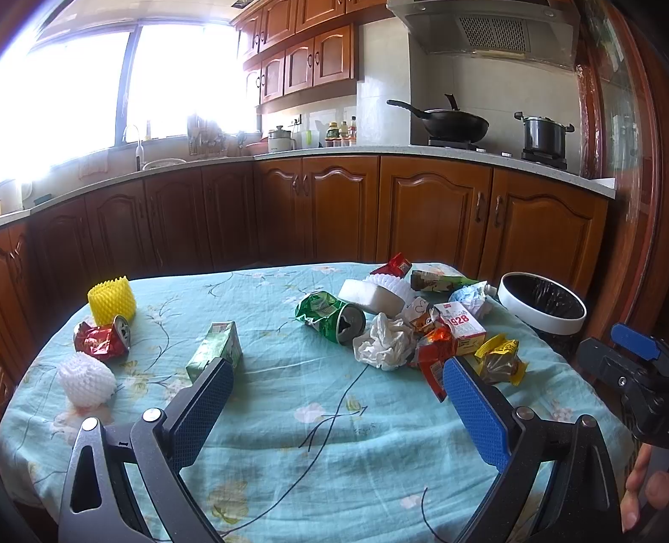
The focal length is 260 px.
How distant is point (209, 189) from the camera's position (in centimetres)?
143.4

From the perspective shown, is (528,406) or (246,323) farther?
(246,323)

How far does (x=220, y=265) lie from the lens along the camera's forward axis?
5.384 ft

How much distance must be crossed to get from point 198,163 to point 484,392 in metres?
1.671

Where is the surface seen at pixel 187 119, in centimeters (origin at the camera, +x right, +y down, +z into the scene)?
(-105.4, -110.7, 144.1)

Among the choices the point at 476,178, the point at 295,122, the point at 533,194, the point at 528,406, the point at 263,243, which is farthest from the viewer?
the point at 295,122

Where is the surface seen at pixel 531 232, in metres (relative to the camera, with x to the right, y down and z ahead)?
(0.635, -0.138, 0.673)

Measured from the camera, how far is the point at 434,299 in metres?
0.445

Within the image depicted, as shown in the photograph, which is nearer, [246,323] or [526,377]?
[526,377]

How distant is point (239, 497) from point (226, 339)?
17.4 cm

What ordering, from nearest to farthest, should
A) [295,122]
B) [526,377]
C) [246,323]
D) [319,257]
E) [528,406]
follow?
[528,406] → [526,377] → [246,323] → [319,257] → [295,122]

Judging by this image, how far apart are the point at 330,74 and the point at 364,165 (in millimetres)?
788

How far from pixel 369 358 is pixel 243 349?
6.57 inches

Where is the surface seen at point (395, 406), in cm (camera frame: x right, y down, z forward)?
(6.4, 13.9, 24.2)

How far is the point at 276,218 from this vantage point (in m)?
1.480

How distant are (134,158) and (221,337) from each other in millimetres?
1778

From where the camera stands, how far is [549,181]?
1.902 ft

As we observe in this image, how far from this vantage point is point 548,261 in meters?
0.655

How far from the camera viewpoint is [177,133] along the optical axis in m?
1.505

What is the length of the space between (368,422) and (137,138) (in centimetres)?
207.1

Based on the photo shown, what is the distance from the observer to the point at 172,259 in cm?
137.0

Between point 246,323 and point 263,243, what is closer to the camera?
point 246,323

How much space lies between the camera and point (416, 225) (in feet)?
3.124
